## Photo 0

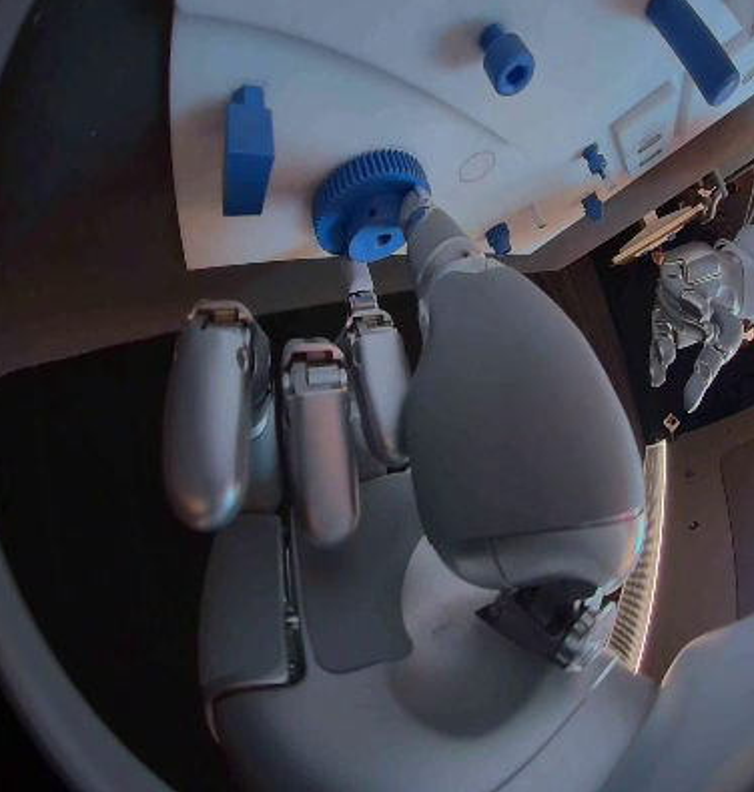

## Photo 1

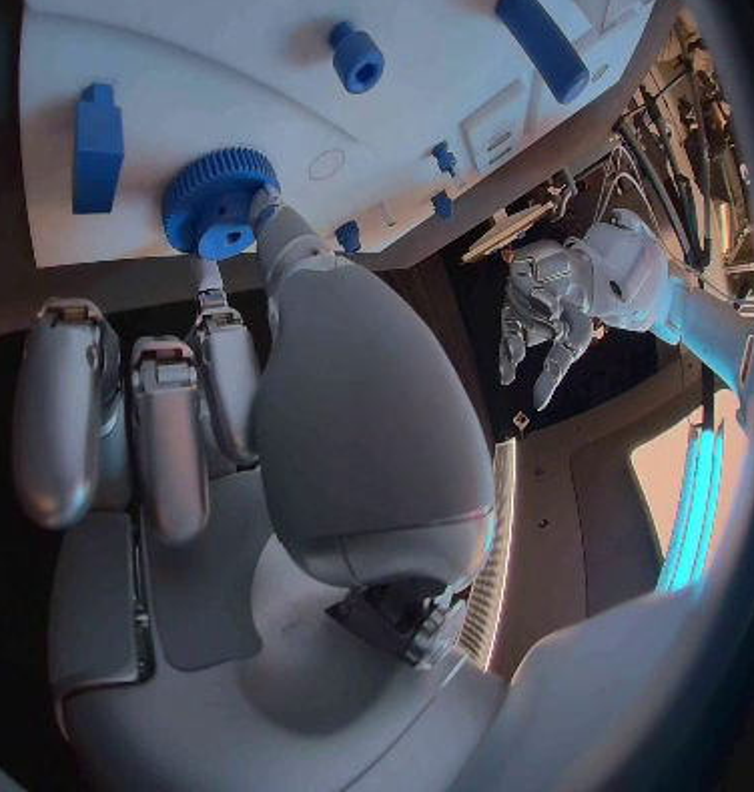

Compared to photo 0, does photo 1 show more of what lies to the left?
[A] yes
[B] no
[B] no

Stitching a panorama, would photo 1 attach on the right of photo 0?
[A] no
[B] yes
[B] yes

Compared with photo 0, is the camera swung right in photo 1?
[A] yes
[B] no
[A] yes

